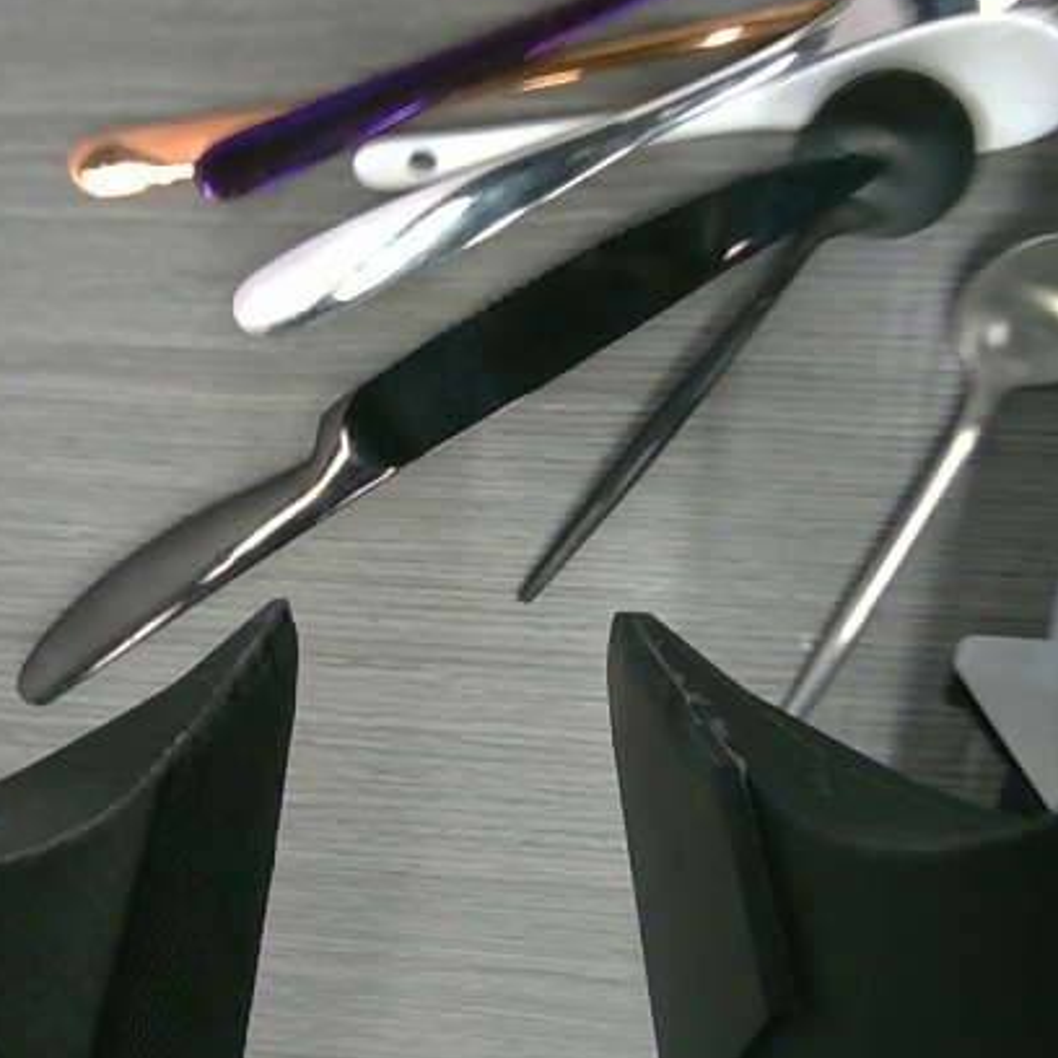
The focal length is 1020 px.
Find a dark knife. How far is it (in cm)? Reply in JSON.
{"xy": [582, 304], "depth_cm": 19.7}
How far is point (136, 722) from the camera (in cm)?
10.1
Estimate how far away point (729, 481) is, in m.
0.21
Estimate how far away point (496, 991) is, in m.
0.26
